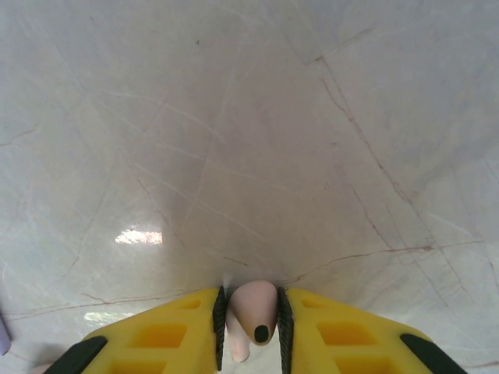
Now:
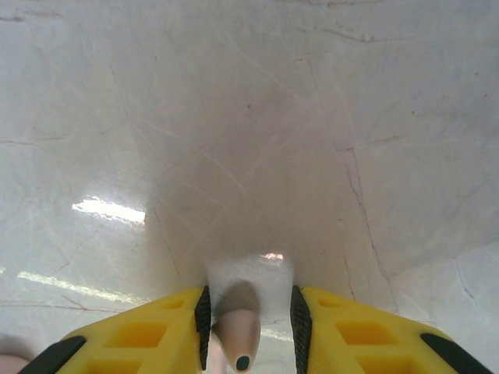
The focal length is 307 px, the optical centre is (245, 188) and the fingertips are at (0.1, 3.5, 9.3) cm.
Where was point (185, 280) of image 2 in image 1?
[191, 249]
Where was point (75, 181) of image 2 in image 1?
[57, 171]
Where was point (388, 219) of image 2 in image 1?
[388, 129]
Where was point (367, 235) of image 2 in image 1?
[370, 155]
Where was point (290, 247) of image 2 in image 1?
[289, 188]
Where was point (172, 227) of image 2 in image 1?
[162, 196]
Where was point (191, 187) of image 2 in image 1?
[167, 147]
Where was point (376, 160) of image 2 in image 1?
[352, 64]
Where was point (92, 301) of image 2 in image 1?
[111, 293]
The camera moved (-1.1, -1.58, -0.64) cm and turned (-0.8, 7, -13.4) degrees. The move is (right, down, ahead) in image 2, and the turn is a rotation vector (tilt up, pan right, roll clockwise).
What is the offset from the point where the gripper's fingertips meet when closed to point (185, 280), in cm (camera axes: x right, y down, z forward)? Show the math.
Same point in image 1: (191, 249)
Lens distortion: small
With the camera's turn undone = (191, 249) rotated by (0.8, -7, 13.4) degrees = (139, 227)
Parallax in y = 227 - 280 = -53 px
Pixels from centre = 227 - 188 = 39 px
Depth = (focal length * move down - pixels from centre * move ahead) / parallax = (307 * (-1.58) - 39 * (-0.64)) / (-53) = (-485.06 - (-24.96)) / (-53) = -460.1 / (-53) = 8.7 cm
Right of the camera = (x - centre x) * depth / focal length = (185 - 245) * 8.7 / 307 = -1.7 cm
Down from the camera = (y - centre y) * depth / focal length = (280 - 188) * 8.7 / 307 = 2.6 cm
Offset = (right, down, depth) - fingertips = (-1.7, 2.6, 8.7) - (0.1, 3.5, 9.3) = (-1.8, -0.9, -0.6) cm
If I closed now, would that point be between the fingertips? maybe
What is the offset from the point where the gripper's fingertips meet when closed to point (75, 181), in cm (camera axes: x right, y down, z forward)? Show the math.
Same point in image 1: (57, 171)
Lens distortion: small
With the camera's turn undone = (57, 171) rotated by (0.8, -7, 13.4) degrees = (12, 113)
Parallax in y = 113 - 181 = -68 px
Pixels from centre = 113 - 188 = -75 px
Depth = (focal length * move down - pixels from centre * move ahead) / parallax = (307 * (-1.58) - (-75) * (-0.64)) / (-68) = (-485.06 - 48) / (-68) = -533.06 / (-68) = 7.8 cm
Right of the camera = (x - centre x) * depth / focal length = (75 - 245) * 7.8 / 307 = -4.3 cm
Down from the camera = (y - centre y) * depth / focal length = (181 - 188) * 7.8 / 307 = -0.2 cm
Offset = (right, down, depth) - fingertips = (-4.3, -0.2, 7.8) - (0.1, 3.5, 9.3) = (-4.4, -3.7, -1.5) cm
If I closed now, would that point be between the fingertips? no
